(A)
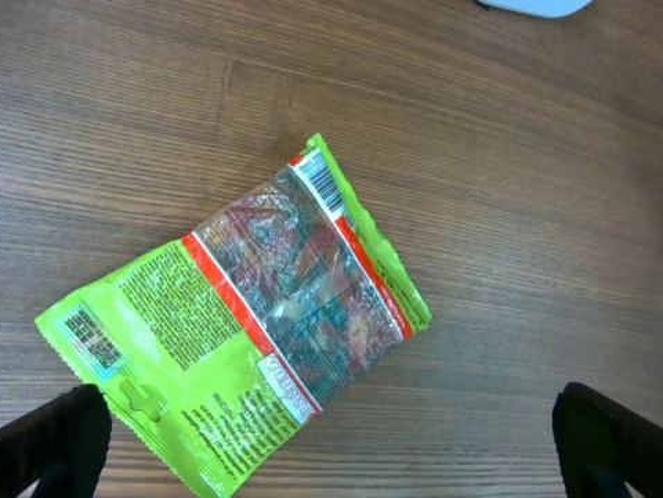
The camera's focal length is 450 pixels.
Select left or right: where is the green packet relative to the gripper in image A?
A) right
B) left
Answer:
B)
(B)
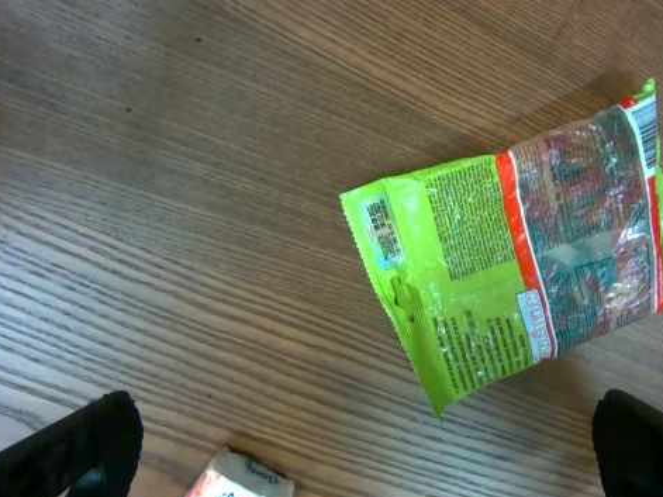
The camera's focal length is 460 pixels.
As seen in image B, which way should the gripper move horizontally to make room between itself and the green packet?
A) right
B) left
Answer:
B)
